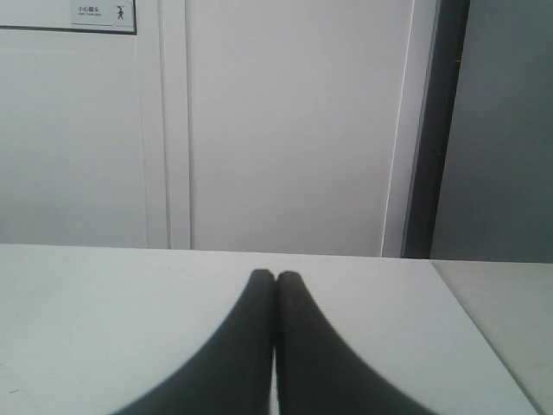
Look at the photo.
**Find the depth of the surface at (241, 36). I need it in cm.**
~107.8 cm

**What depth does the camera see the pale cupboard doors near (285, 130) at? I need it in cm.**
~112.9 cm

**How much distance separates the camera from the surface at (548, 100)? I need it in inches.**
~33.9 in

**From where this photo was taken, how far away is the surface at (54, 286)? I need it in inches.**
~24.7 in

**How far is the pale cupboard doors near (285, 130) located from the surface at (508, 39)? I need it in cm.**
~54.0 cm

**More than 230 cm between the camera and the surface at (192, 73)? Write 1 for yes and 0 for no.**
0

